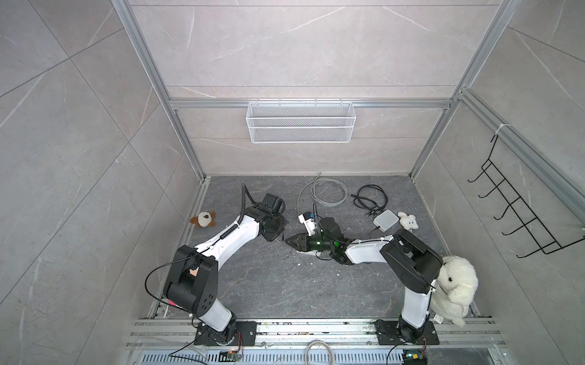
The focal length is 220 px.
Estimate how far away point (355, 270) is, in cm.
89.3
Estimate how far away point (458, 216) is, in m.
0.98
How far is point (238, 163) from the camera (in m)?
1.21
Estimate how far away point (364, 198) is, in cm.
112.7
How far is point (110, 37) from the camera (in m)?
0.66
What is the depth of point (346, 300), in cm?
82.2
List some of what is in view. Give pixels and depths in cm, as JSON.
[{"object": "thick black ethernet cable", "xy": [371, 197], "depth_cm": 113.1}, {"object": "grey coiled ethernet cable", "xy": [326, 192], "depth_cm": 116.1}, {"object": "small white plush toy", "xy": [408, 222], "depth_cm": 100.3}, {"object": "brown white plush toy", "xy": [204, 219], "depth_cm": 101.3}, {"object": "white wire mesh basket", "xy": [264, 117], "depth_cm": 94.2}]
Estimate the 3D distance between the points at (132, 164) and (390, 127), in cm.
106.5
